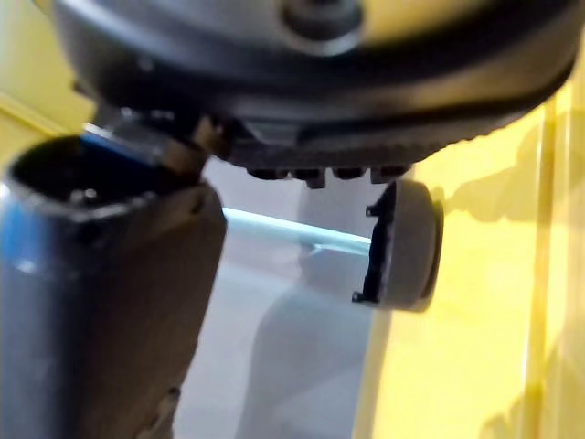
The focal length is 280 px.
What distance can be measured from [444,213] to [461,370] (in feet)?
0.336

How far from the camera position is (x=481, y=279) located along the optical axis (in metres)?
0.140

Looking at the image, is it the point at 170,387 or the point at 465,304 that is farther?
the point at 465,304

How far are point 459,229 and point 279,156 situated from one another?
0.149 meters

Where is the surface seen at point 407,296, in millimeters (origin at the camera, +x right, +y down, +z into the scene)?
(79, 52, 201)

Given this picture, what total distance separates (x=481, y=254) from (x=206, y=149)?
0.147 meters

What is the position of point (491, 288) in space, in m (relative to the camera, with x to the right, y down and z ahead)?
(0.091, 0.030, 0.131)

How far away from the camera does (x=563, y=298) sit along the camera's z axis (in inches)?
3.72

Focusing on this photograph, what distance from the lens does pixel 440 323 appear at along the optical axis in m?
0.174

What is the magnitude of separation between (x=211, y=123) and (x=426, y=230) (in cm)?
17.9

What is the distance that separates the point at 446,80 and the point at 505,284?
0.370ft

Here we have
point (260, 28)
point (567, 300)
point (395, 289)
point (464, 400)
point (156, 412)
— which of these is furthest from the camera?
point (395, 289)

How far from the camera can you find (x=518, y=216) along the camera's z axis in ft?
0.401

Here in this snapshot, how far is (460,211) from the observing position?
0.177 meters

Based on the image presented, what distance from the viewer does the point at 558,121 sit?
11.0 cm

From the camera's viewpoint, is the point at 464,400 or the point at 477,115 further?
the point at 464,400

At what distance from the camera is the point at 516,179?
12.8 centimetres

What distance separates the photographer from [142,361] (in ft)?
0.182

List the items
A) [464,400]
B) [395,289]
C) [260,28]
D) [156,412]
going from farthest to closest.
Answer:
[395,289], [464,400], [156,412], [260,28]

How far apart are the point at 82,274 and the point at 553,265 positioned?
138 millimetres

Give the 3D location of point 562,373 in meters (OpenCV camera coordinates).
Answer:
(0.088, 0.049, 0.091)

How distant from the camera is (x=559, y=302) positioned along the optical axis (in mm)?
95

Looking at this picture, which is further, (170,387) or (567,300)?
(567,300)
